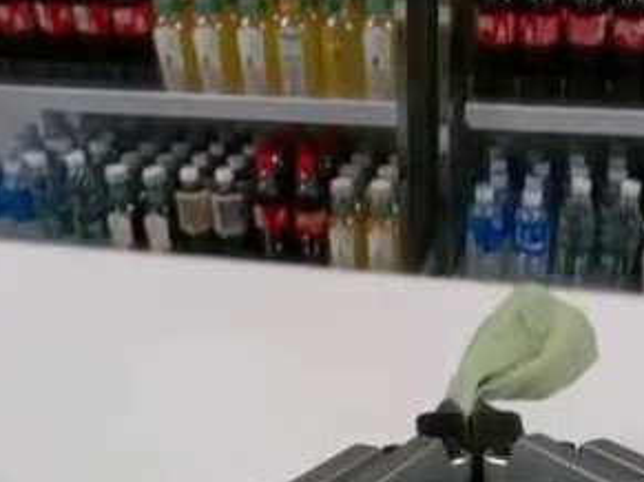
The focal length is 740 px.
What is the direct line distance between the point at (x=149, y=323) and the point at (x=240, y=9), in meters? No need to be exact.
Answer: 0.9m
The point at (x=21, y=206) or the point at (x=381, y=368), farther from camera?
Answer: The point at (x=21, y=206)
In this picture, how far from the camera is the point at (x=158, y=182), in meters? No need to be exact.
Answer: 1.4m
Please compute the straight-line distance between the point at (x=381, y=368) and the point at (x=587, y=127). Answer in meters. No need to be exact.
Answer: 0.8m
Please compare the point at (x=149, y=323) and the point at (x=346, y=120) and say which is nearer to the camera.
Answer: The point at (x=149, y=323)
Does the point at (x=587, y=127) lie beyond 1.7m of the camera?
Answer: Nope
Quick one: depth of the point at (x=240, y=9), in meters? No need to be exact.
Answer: 1.3m
